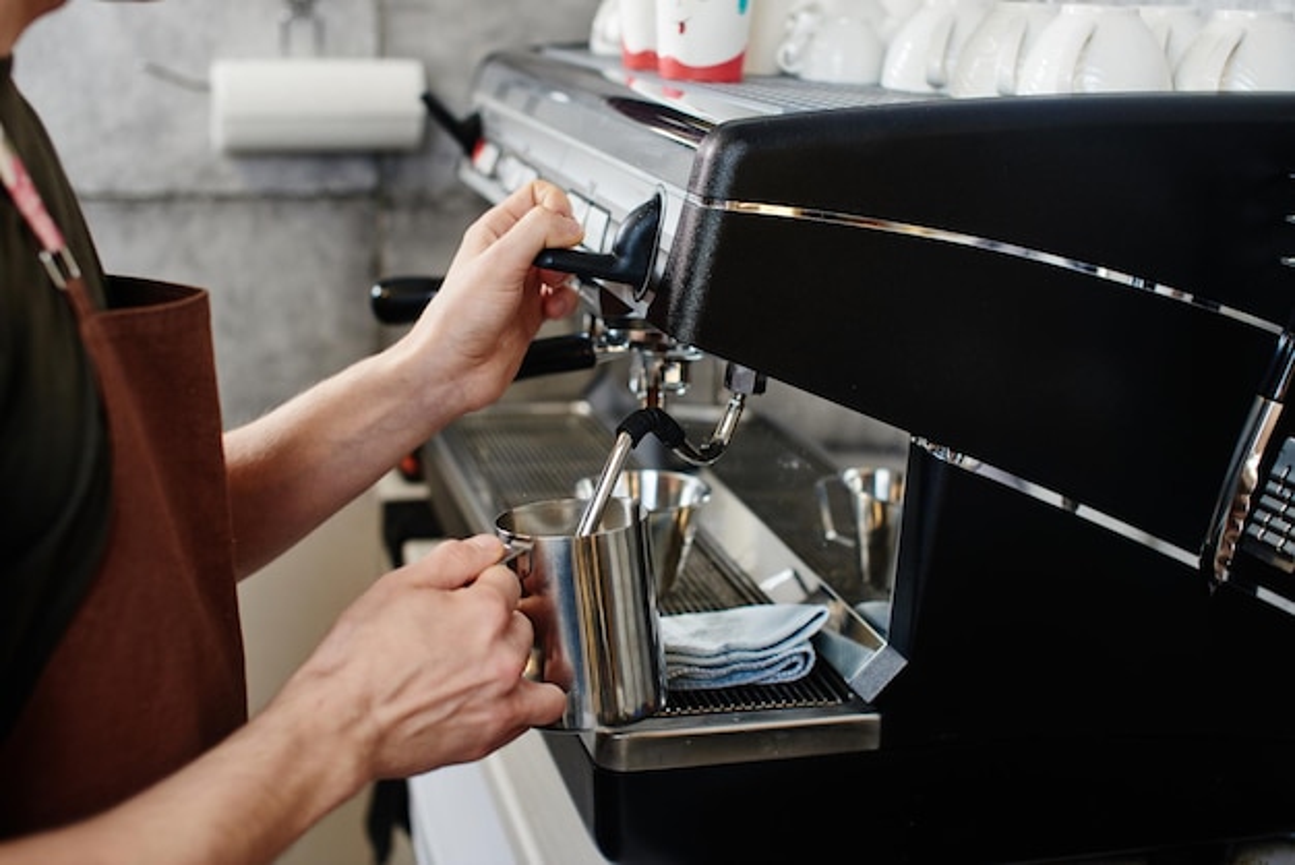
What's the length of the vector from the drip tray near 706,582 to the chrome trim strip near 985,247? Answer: Around 1.4ft.
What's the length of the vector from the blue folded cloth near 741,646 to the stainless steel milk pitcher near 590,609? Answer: Around 0.5ft.
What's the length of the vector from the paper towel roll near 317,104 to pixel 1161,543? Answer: Around 4.1ft.
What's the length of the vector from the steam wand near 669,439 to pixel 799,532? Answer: Around 1.1ft.
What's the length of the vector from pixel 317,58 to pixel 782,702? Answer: Around 4.0ft.
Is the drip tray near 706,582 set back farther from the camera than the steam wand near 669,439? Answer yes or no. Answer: Yes.
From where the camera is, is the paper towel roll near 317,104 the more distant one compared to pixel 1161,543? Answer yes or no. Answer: Yes.
